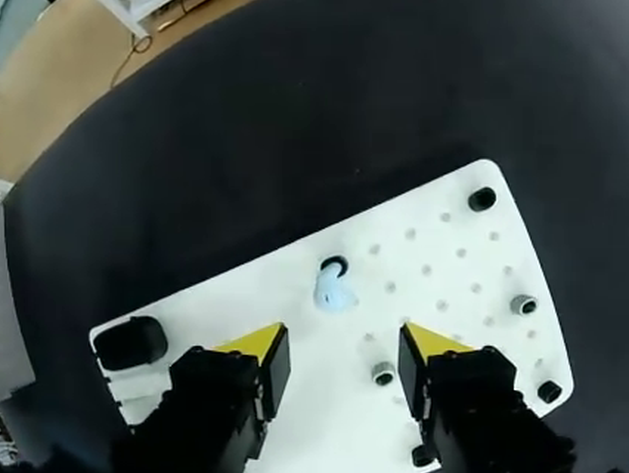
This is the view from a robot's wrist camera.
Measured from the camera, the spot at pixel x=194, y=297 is seventeen centimetres away.
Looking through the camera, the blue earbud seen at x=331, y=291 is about twelve centimetres away.
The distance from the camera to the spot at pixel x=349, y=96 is sixteen centimetres.
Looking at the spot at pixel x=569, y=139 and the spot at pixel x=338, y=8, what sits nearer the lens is the spot at pixel x=569, y=139.
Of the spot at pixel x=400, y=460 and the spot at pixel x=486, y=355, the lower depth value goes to the spot at pixel x=486, y=355.
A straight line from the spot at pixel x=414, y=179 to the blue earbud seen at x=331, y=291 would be eight centimetres long.
